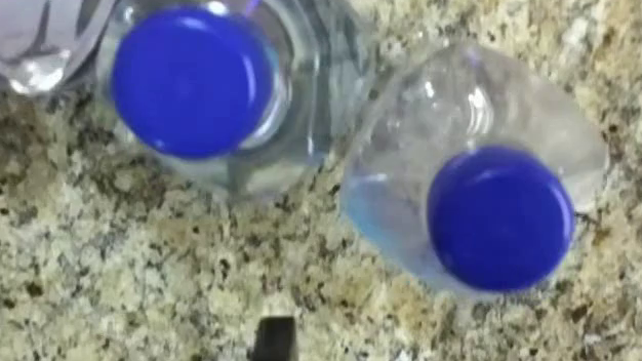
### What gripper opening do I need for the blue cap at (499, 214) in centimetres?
3.0

